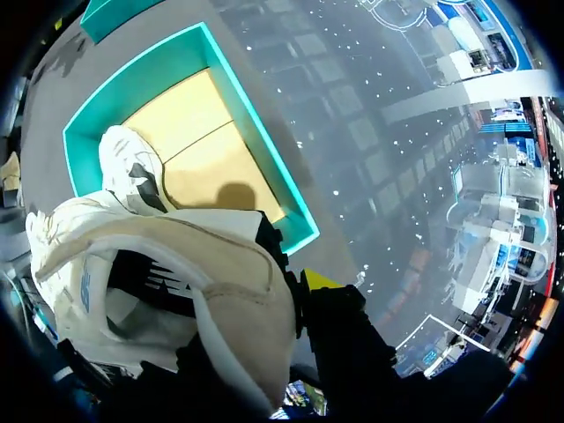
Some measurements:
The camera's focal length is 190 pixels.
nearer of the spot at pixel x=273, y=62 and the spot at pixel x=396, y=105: the spot at pixel x=273, y=62
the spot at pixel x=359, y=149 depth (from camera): 40.3 cm
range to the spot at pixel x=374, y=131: 41.0 cm
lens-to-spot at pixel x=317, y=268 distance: 41.2 cm
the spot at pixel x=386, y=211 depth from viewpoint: 44.7 cm
